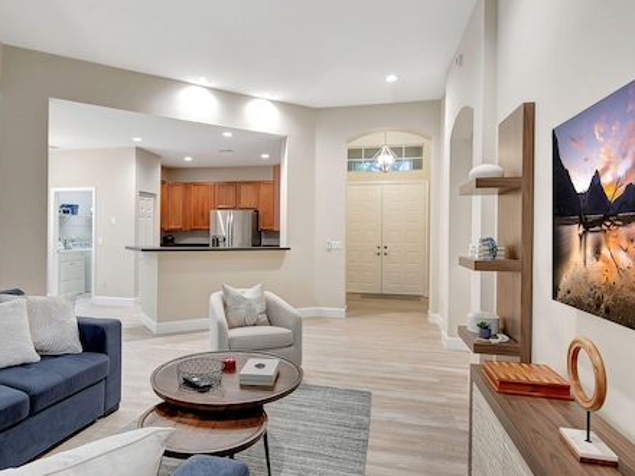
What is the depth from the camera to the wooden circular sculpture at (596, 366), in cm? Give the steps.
Edges: (581, 336), (592, 411)
Actual size across the line of sight ~ 22.3 cm
Size in the image = sqrt((592 - 581)**2 + (411 - 336)**2) = 76 px
Focal length ~ 420 px
Distance from the camera = focal length * actual size / size in the image = 420 * 22.3 / 76 = 123.2 cm
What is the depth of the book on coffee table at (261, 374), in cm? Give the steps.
Edges: (238, 373), (278, 373)
Actual size across the line of sight ~ 22.2 cm
Size in the image = 278 - 238 = 40 px
Distance from the camera = focal length * actual size / size in the image = 420 * 22.2 / 40 = 233.1 cm
